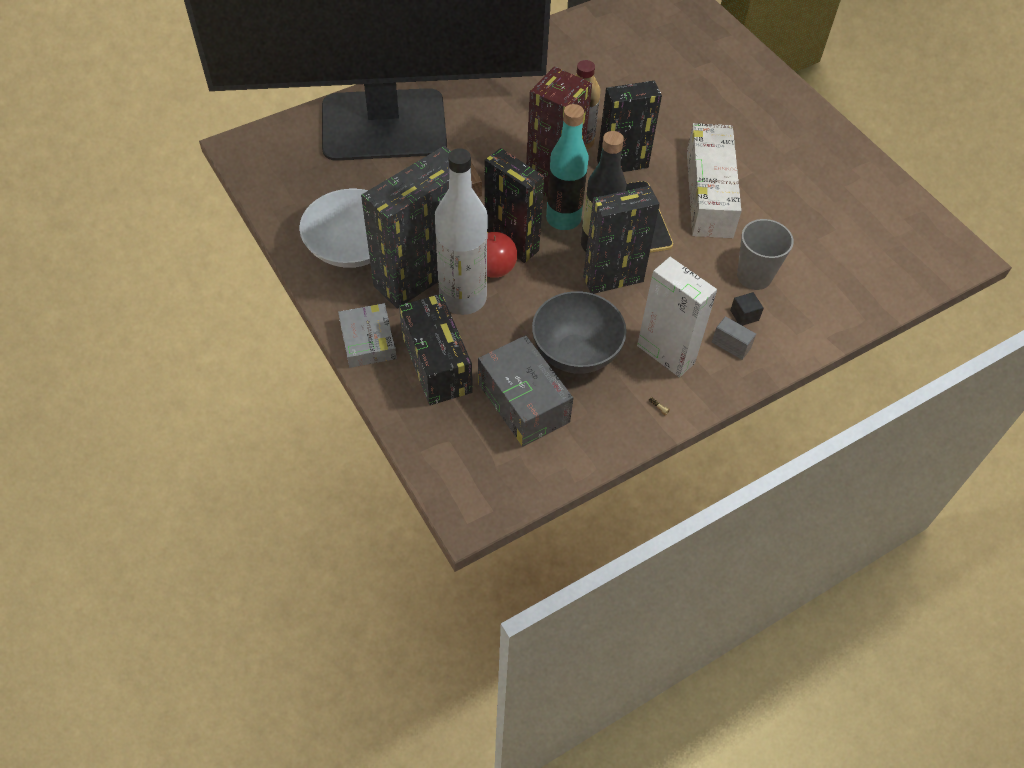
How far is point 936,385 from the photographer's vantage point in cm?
142.7

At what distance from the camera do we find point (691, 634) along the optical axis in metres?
1.745

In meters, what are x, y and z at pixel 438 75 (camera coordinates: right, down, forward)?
(-0.127, -0.531, 1.759)

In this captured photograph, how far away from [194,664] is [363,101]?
1137 millimetres

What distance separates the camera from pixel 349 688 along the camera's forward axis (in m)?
1.997

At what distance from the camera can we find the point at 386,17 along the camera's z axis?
1653 mm

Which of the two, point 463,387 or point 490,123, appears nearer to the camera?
point 463,387

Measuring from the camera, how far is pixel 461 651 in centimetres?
204.4

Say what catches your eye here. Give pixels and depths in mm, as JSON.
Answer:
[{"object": "bowl", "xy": [578, 331], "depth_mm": 1591}]

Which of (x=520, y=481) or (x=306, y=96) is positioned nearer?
(x=520, y=481)

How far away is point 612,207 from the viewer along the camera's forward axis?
1.498 meters

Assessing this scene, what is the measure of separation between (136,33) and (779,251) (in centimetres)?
229.0

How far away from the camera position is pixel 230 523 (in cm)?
218.7

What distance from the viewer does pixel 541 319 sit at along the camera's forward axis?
1.562 metres

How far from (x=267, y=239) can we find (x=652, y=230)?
2.074 ft

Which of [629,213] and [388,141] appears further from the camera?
[388,141]

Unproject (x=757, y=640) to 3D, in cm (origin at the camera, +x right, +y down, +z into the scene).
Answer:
(49.8, 52.0, 207.2)

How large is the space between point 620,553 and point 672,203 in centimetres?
79.0
